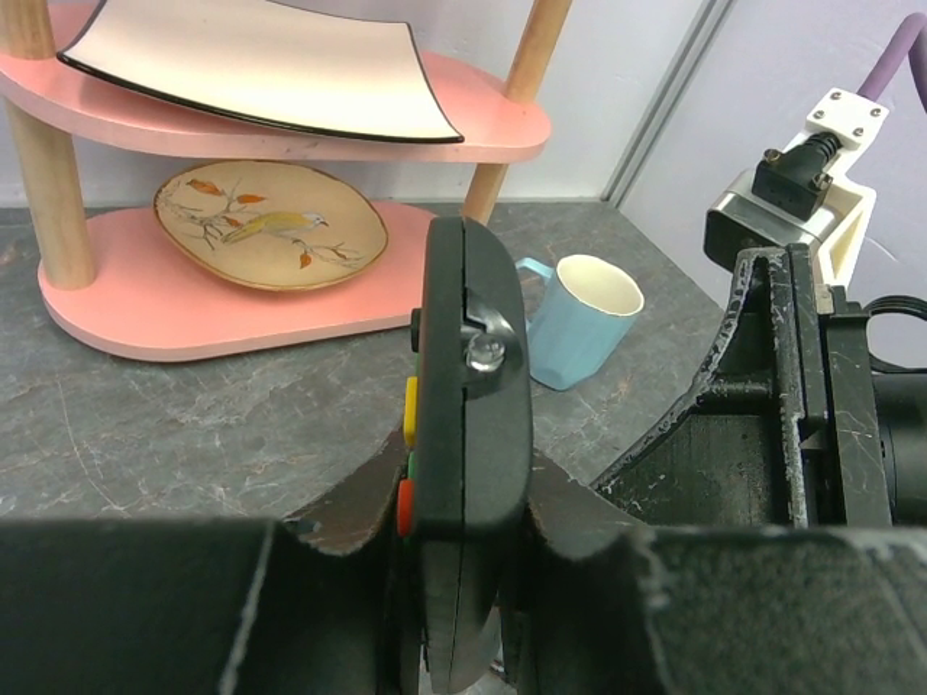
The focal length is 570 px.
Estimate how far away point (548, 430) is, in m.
0.507
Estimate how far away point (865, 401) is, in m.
0.148
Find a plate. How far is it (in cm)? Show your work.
Pixel: (271, 225)
Edge pixels: (162, 225), (384, 225)
Size in the image = 384 - 162 = 222 px
True size ≈ 19.3 cm
Depth = focal length * true size / size in the image = 570 * 19.3 / 222 = 49.6 cm
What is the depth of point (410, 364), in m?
0.513
